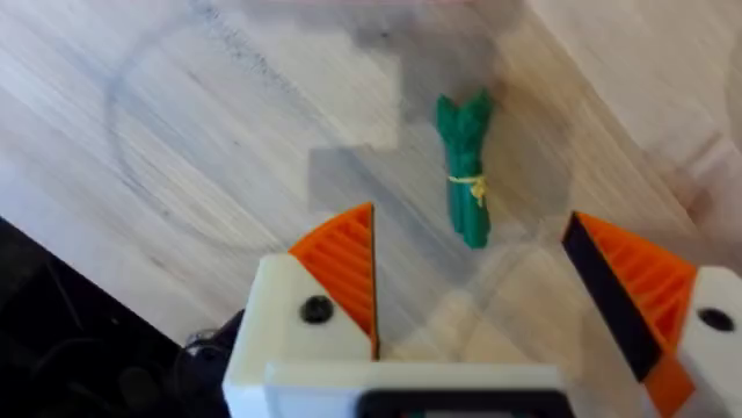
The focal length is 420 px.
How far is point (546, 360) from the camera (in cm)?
35.3
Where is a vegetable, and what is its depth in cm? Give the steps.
Location: (466, 168)
Endpoints: (461, 236), (463, 102)
Apparent size = sqrt((463 - 461)^2 + (236 - 102)^2) = 134 px
Physical size ≈ 9.0 cm
Distance = focal length * physical size / apparent size = 420 * 9.0 / 134 = 28.2 cm
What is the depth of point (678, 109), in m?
0.280
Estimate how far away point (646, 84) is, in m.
0.275
